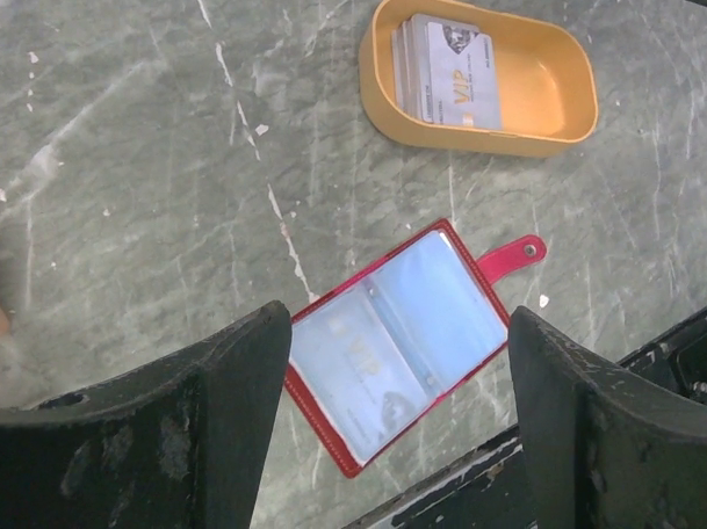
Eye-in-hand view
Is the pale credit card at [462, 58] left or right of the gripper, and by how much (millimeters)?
right: 36
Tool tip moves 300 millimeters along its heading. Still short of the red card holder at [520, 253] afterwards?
no
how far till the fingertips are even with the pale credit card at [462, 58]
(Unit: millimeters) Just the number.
264
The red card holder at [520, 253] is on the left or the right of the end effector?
right
